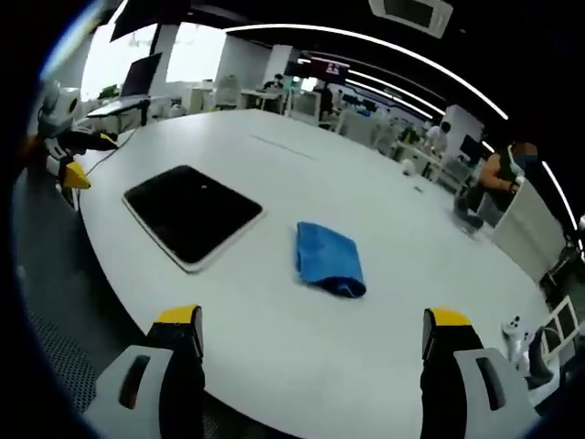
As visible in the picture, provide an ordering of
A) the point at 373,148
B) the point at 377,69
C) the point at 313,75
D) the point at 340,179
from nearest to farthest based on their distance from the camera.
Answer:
the point at 340,179 → the point at 373,148 → the point at 313,75 → the point at 377,69

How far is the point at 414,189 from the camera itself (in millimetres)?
690

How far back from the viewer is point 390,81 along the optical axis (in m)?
4.143

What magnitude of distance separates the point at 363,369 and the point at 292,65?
4.496 m

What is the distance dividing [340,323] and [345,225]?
187 mm

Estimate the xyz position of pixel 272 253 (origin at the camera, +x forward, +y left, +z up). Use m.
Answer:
(0.244, 0.041, -0.039)

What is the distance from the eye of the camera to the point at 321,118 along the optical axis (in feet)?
7.072

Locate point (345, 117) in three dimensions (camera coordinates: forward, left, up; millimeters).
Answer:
(1855, -440, 1160)

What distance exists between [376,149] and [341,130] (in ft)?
1.484

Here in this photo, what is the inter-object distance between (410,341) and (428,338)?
0.161 metres

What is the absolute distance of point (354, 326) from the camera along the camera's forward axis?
19.2 cm

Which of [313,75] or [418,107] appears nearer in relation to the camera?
[313,75]

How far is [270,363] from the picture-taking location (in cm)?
13.8

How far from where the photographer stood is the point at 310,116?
1.928 m

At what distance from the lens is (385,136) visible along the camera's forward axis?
1.938 metres

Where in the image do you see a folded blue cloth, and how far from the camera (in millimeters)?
(329, 259), 238 millimeters

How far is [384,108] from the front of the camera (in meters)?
4.710

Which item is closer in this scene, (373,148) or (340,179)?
(340,179)

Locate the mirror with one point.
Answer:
[193, 213]
